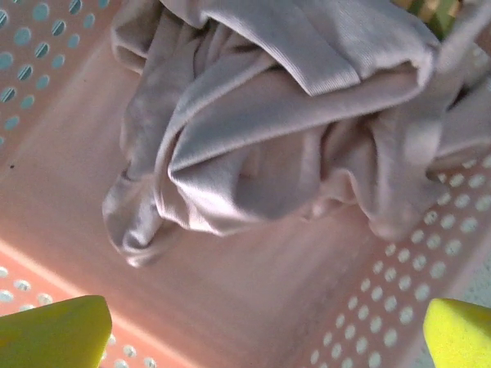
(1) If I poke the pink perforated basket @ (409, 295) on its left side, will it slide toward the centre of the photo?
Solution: no
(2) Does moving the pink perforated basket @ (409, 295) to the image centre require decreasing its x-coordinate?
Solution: yes
